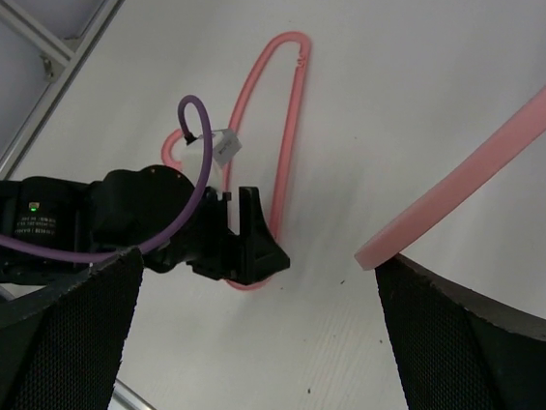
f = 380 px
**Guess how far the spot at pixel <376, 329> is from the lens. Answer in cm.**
42.3 centimetres.

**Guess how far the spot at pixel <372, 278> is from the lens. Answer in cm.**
44.4 centimetres.

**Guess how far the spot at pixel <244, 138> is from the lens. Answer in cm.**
57.7 centimetres.

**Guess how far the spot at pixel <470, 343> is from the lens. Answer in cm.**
8.2 centimetres.

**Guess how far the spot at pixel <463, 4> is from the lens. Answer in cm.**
53.4 centimetres.

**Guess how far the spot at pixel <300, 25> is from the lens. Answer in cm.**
62.2 centimetres.

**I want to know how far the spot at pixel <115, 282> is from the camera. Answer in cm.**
12.1 centimetres.

